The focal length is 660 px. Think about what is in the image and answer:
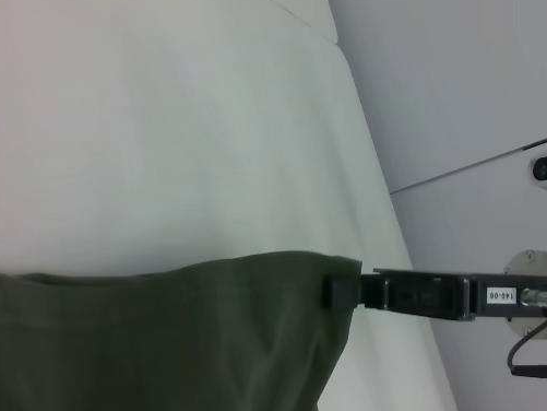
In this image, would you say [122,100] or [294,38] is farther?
[294,38]

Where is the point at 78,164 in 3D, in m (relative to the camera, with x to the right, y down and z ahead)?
(-0.096, -0.020, 0.323)

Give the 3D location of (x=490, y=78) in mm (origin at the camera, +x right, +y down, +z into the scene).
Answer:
(252, -148, 797)

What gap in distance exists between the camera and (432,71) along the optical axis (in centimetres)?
82.4

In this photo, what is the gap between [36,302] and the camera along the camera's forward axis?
0.254 metres

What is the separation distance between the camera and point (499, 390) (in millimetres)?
798

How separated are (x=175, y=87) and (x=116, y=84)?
0.064 meters

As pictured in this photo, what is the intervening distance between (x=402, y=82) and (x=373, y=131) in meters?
0.068

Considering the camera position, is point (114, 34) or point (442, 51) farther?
point (442, 51)

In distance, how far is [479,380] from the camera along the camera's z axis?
2.649ft

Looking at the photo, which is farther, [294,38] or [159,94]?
[294,38]

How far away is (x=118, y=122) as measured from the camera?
365 mm

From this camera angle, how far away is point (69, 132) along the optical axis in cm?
32.6

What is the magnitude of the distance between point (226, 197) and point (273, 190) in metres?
0.080

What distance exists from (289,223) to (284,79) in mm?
165

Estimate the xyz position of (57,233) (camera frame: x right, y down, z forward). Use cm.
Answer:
(-9.7, 1.3, 29.5)

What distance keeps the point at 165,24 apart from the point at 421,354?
1.528ft

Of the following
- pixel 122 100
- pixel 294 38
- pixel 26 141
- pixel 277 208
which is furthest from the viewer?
pixel 294 38

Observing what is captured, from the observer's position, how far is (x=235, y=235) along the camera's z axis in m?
0.443

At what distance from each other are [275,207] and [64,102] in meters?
0.221

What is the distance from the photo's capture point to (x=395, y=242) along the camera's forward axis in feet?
2.586

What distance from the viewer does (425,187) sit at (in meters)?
0.830

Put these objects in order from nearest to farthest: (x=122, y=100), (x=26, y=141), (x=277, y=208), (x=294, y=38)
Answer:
(x=26, y=141), (x=122, y=100), (x=277, y=208), (x=294, y=38)
